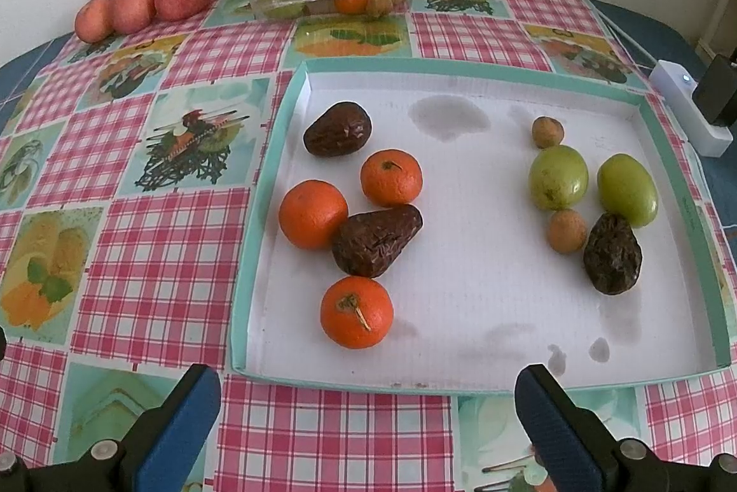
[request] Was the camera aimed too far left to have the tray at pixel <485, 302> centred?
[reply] yes
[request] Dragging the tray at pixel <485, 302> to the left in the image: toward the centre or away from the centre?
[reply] toward the centre
